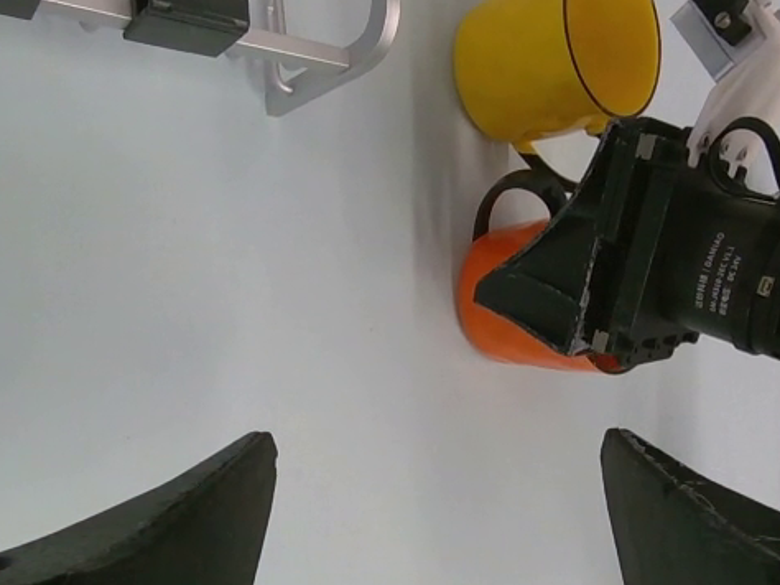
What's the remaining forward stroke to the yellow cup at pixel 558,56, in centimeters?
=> approx. 23.4 cm
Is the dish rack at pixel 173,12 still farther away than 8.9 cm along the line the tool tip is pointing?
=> yes
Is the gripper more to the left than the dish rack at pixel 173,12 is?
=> no
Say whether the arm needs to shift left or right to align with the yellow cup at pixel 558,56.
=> right
